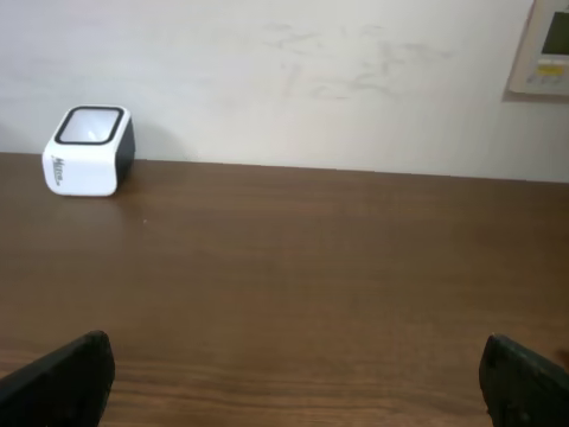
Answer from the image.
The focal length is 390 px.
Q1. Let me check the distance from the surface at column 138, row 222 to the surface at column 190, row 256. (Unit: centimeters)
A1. 9.9 centimeters

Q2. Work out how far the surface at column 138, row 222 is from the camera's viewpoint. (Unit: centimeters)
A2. 46.3 centimeters

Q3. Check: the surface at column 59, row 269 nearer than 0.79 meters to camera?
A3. yes

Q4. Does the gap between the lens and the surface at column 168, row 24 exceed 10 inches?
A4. yes

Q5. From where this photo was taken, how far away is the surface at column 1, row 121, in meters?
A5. 0.611 meters

